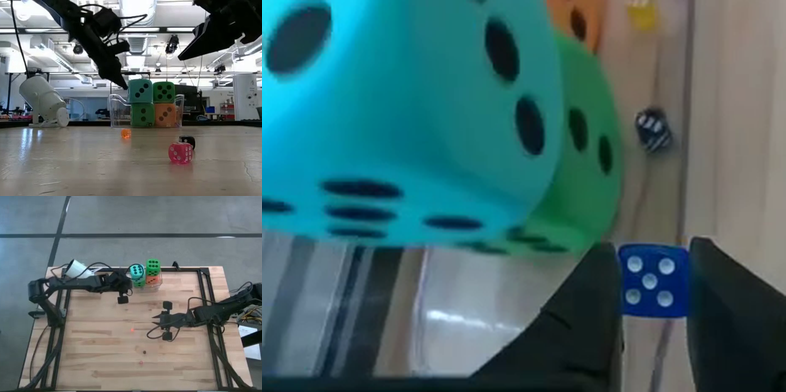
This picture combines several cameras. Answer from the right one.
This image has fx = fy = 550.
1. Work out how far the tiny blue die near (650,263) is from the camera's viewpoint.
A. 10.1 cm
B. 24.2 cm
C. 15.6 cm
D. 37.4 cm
A
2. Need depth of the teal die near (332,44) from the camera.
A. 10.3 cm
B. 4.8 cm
A
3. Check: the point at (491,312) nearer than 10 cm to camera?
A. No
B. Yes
A
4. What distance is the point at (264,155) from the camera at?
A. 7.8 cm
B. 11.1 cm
B
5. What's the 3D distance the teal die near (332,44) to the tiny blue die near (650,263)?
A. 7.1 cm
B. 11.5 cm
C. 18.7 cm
A
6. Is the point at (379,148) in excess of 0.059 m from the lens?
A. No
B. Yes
B
